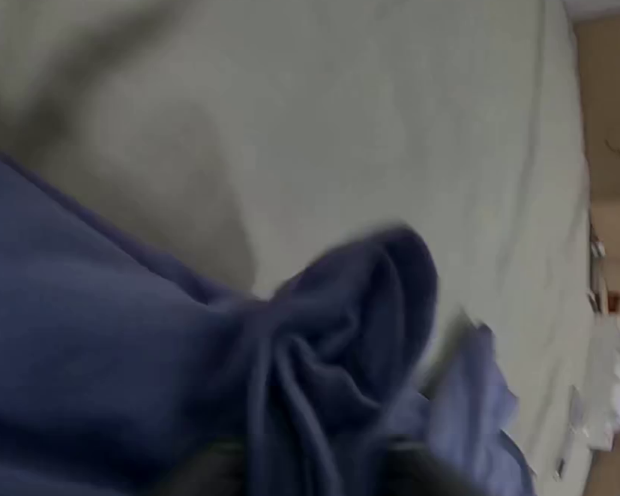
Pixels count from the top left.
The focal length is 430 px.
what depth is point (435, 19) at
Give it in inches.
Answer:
8.9 inches
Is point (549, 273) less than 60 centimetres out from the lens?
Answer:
Yep
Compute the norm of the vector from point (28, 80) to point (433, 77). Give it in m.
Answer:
0.200 metres
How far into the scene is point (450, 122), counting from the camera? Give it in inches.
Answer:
9.1 inches
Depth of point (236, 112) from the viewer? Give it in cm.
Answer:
12.9 centimetres
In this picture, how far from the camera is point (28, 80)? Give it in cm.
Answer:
8.4 centimetres
